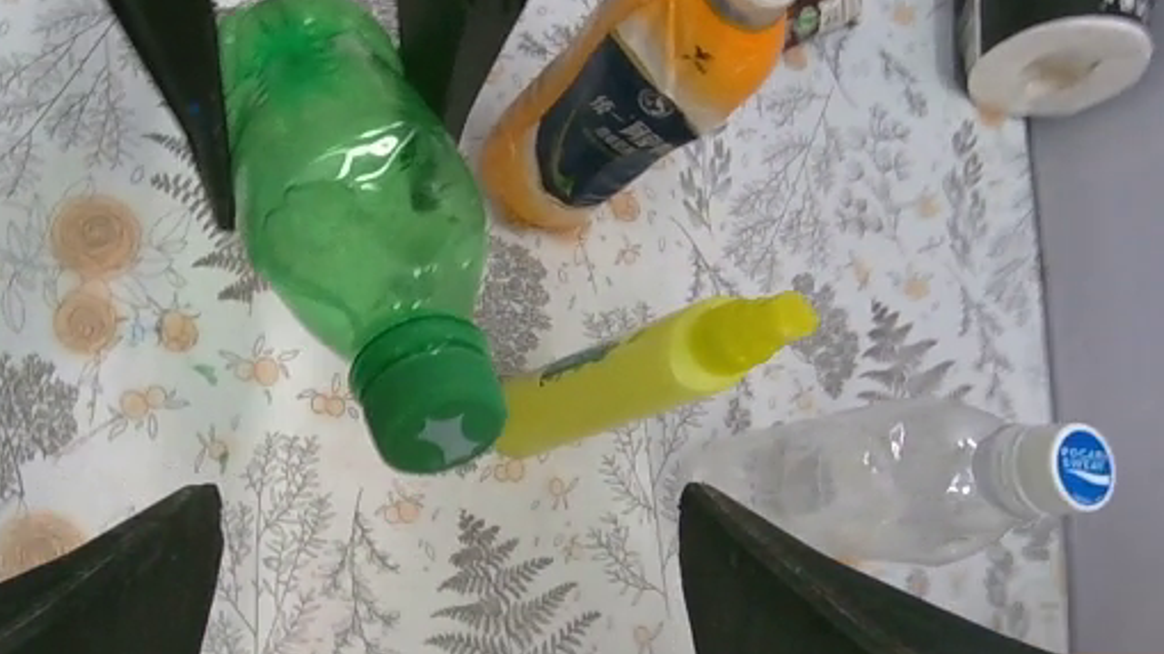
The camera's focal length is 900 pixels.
### Loading items starting from the right side of the image, is the orange bottle @ (x=680, y=44) loaded after or before the green cap @ (x=426, y=387)? Answer in JSON.
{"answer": "before"}

### Which would need the larger protective sleeve, the orange bottle @ (x=680, y=44) or the green cap @ (x=426, y=387)? Answer in JSON.
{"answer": "the orange bottle"}

### From the camera's view, which side of the green cap @ (x=426, y=387) should you push, left or right, to slide it away from the orange bottle @ (x=680, y=44)? Answer in JSON.
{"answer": "right"}

### To photograph it on a seamless paper sweep, which of the green cap @ (x=426, y=387) or the orange bottle @ (x=680, y=44) would need the shorter sheet? Answer in JSON.
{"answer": "the green cap"}

### If a grayscale depth render shows close things white and distant things black, which would be blacker, the green bottle @ (x=360, y=209) or the orange bottle @ (x=680, y=44)? Answer in JSON.
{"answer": "the orange bottle"}

